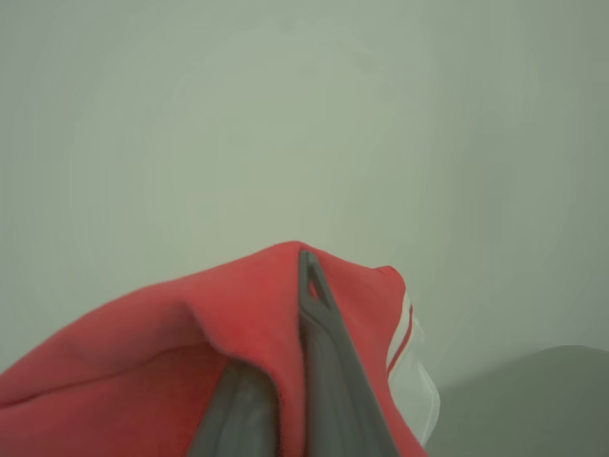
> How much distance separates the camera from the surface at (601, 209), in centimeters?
It's roughly 71.9 centimeters from the lens.
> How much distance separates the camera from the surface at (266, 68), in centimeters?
It's roughly 48.7 centimeters from the lens.
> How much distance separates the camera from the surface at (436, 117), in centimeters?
It's roughly 57.0 centimeters from the lens.
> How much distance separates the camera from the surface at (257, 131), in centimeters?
It's roughly 49.4 centimeters from the lens.
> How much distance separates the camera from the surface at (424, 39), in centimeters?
It's roughly 54.7 centimeters from the lens.
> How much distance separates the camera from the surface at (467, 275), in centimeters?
It's roughly 63.1 centimeters from the lens.
